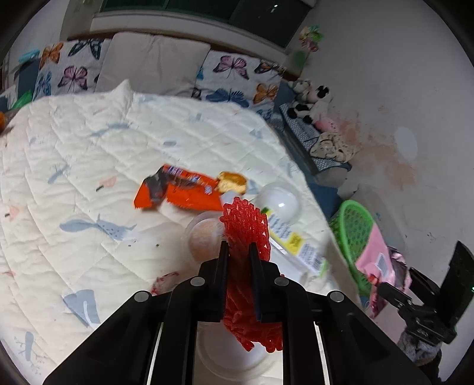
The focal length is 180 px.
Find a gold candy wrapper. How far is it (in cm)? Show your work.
Position in the image: (232, 181)
Opposite edges: (218, 182), (247, 183)
Size in pixels = sqrt((247 - 218)**2 + (183 - 182)**2) = 29 px
Physical size ~ 4.5 cm
Depth = focal length * physical size / size in pixels = 180 * 4.5 / 29 = 27.9 cm
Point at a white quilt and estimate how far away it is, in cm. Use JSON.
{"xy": [88, 165], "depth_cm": 20.0}
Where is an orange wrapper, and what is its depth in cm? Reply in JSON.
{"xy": [177, 192], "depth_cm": 18.2}
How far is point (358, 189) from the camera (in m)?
0.69
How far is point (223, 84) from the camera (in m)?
0.89
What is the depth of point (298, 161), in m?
1.11
